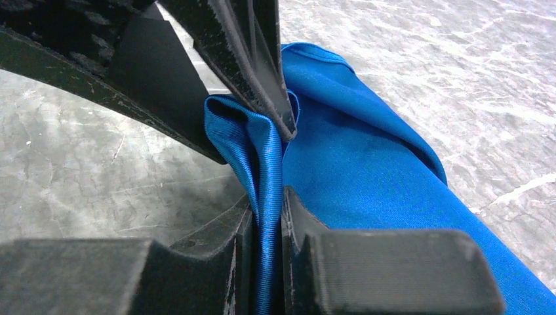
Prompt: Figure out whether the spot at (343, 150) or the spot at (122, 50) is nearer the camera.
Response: spot at (122, 50)

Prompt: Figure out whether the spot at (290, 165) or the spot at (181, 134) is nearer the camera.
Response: spot at (181, 134)

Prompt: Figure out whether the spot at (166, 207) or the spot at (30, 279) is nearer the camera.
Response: spot at (30, 279)

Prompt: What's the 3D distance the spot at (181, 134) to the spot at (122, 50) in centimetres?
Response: 3.5

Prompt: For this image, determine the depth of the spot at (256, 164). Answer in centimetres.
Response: 11.2

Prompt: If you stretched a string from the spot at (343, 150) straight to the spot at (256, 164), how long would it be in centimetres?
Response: 7.3

